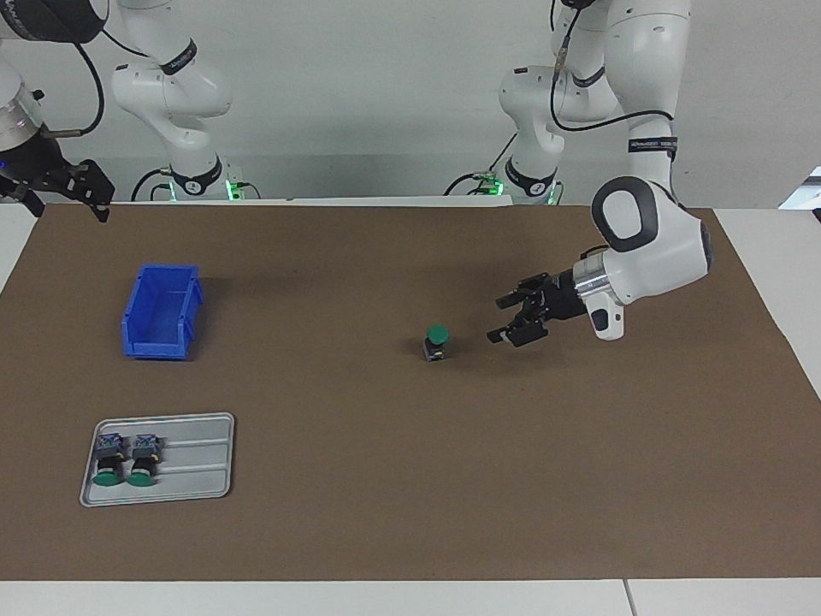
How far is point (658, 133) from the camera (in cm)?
81.2
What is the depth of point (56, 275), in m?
1.104
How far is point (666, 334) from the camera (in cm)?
104.8
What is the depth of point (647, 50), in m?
0.719
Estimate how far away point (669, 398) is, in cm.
96.7
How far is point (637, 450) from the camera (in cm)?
90.5
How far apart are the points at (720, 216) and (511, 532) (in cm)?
93.7
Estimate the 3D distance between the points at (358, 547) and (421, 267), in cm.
57.7
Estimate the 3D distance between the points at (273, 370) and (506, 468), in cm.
45.0
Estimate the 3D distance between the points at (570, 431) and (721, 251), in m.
0.617
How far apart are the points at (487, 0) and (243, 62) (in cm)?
73.0
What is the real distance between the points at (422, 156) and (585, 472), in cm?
133.0
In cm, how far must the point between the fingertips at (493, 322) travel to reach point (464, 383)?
13.2
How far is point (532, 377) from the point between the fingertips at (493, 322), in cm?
15.1
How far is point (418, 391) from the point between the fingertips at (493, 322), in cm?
18.5
